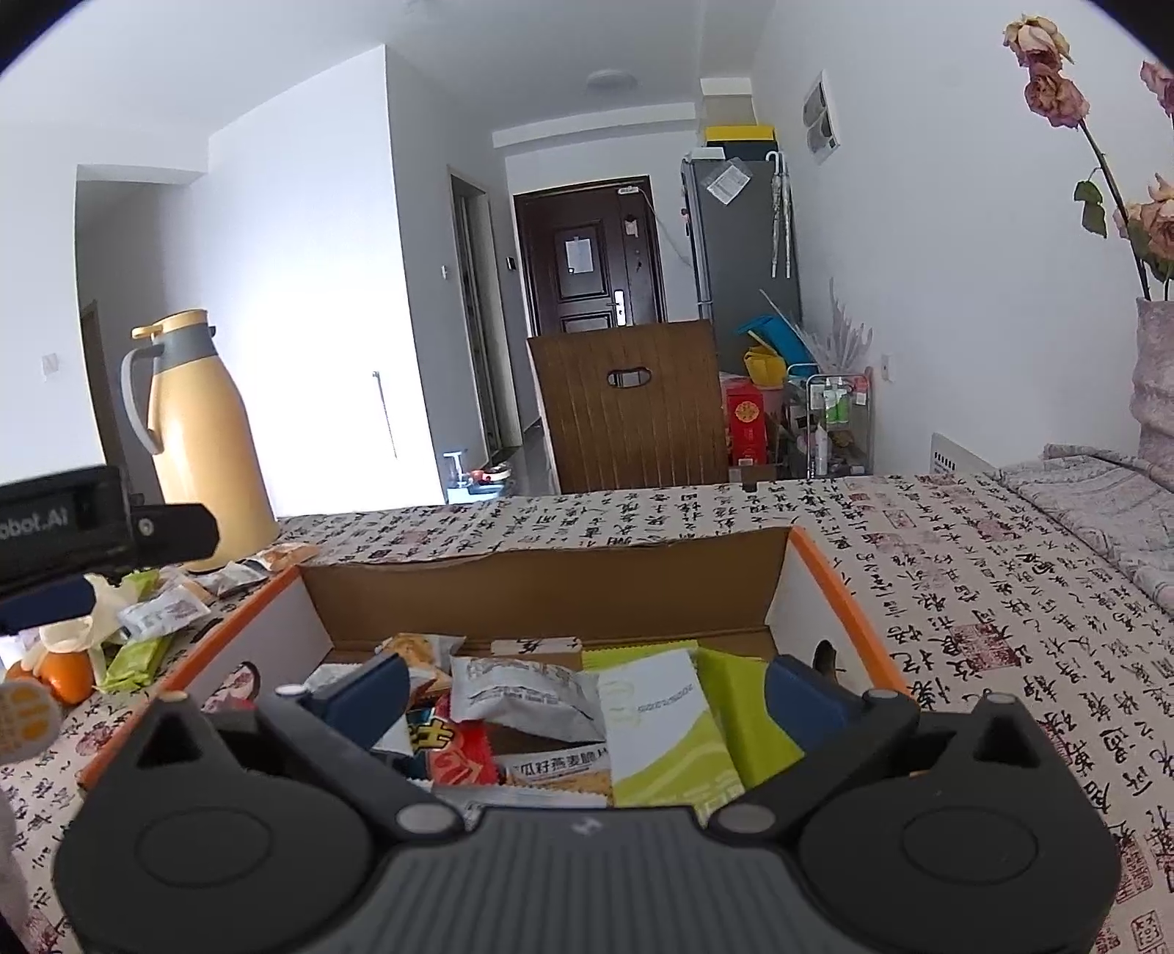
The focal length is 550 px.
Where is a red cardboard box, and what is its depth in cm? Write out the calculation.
Location: (743, 398)
Endpoints: (743, 382), (750, 464)
Apparent size = sqrt((750 - 743)**2 + (464 - 382)**2) = 82 px
Actual size ~ 29.0 cm
Depth = focal length * actual size / apparent size = 550 * 29.0 / 82 = 194.5 cm
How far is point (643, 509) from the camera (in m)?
0.551
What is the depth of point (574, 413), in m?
1.096
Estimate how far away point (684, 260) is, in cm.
415.6
